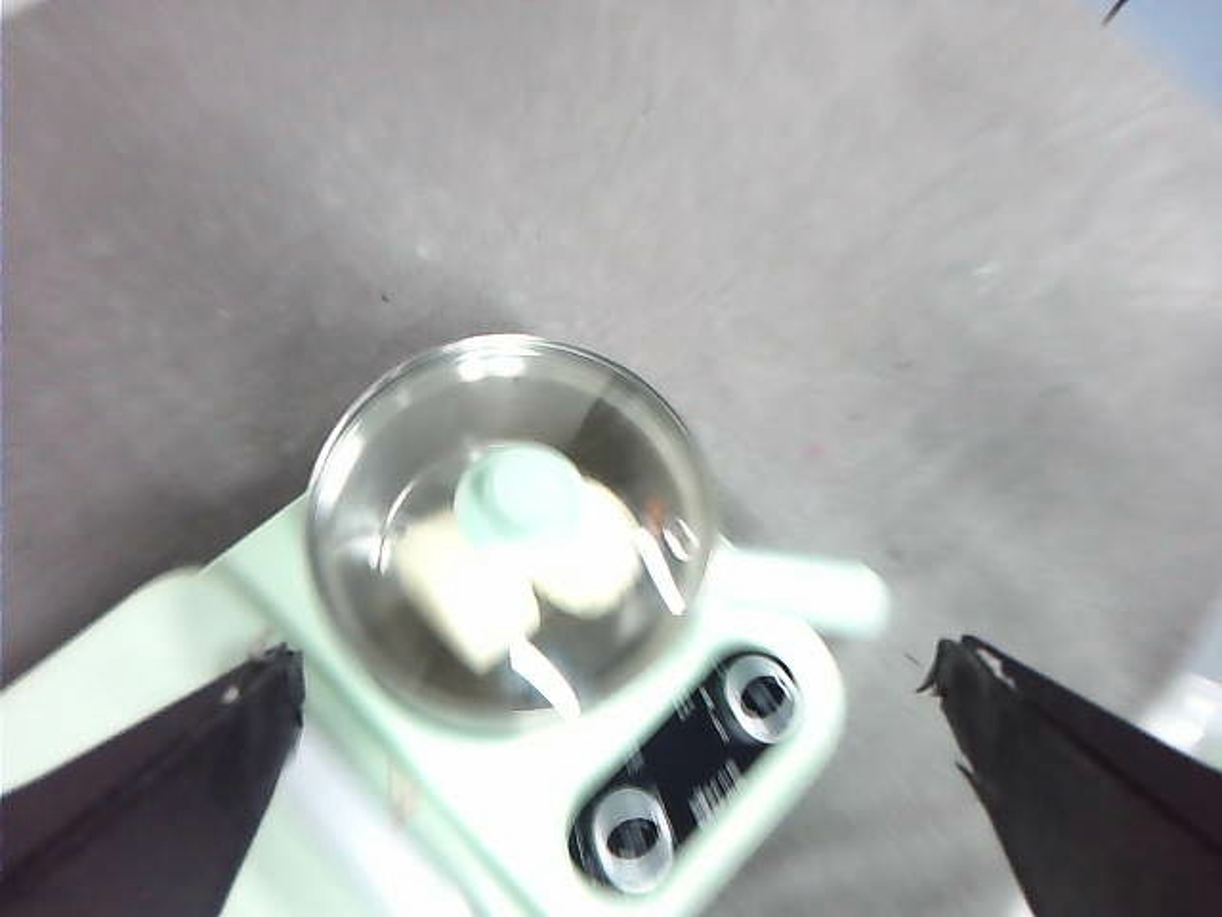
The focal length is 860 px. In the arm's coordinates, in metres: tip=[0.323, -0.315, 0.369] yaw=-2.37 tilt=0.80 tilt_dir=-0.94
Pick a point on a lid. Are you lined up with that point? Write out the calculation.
Lid: at (510, 507)
Going straight down, the gripper lands at: (539, 796)
Error right in the picture ≈ -0.019 m
Error up in the picture ≈ 0.080 m
Picture right, in the arm's axes = (cos(yaw), sin(yaw)) = (cos(-2.37), sin(-2.37)) = (-0.717, -0.697)
Picture up, in the arm's axes = (-sin(yaw), cos(yaw)) = (0.697, -0.717)
Move = error right × picture right + error up × picture up = -0.019 × (-0.717, -0.697) + 0.080 × (0.697, -0.717) = (0.069, -0.044) m
Target = tip + move = (0.323, -0.315) + (0.069, -0.044) = (0.392, -0.359) m
Distance to move = √(0.069² + (-0.044)²) = 0.082 m
Lined up (within 0.02 m)? 0.082 ≥ 0.02, so no
